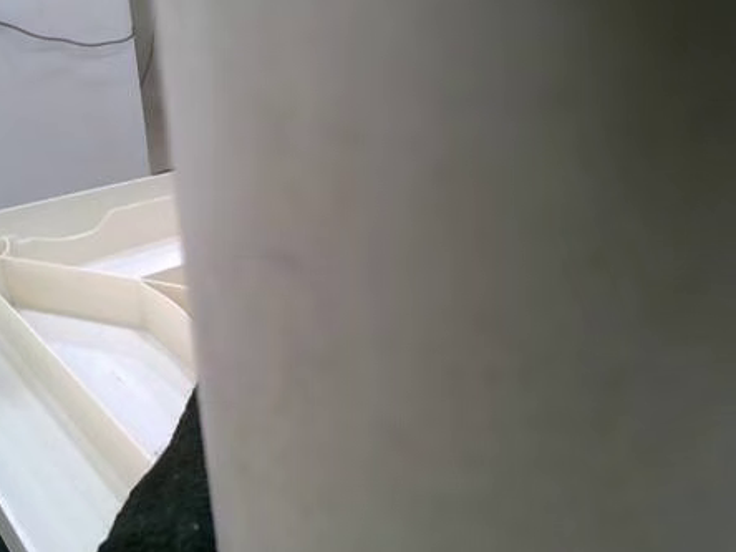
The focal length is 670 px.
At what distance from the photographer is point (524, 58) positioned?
0.046 metres

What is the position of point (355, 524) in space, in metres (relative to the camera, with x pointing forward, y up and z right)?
(0.059, -0.023, -0.001)

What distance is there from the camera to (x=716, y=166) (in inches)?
1.84

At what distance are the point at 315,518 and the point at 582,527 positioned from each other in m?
0.024

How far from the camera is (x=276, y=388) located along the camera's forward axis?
5.7cm

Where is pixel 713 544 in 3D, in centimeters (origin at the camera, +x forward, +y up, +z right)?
(5.9, -2.4, 3.1)

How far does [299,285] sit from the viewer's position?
0.053 m

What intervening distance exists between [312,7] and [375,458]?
0.036 meters

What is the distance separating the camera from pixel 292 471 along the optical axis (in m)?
0.059

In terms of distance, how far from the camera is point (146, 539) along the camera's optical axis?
0.070 metres

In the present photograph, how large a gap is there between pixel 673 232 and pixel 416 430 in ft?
0.081

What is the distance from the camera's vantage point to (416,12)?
46 millimetres

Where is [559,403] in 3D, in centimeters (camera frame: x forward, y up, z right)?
(5.3, -1.0, 1.5)

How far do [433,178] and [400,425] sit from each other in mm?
21

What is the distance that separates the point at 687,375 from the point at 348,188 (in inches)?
1.18

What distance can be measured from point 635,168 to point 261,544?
4.7cm

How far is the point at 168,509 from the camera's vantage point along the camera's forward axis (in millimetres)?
72

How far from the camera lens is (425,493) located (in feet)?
0.187
